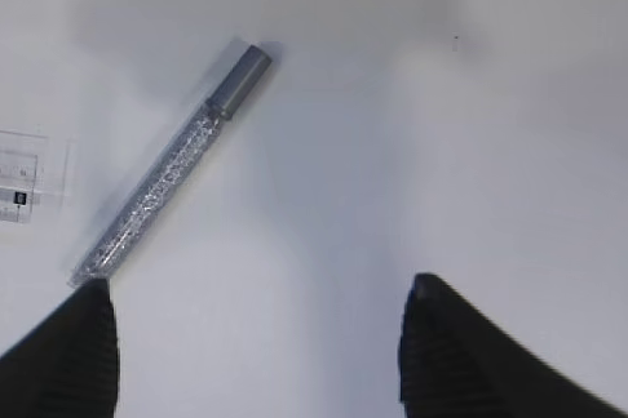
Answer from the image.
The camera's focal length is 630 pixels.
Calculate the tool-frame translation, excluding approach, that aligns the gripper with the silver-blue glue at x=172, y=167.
3.3 centimetres left and 4.0 centimetres down
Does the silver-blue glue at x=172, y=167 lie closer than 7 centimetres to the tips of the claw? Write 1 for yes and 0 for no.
0
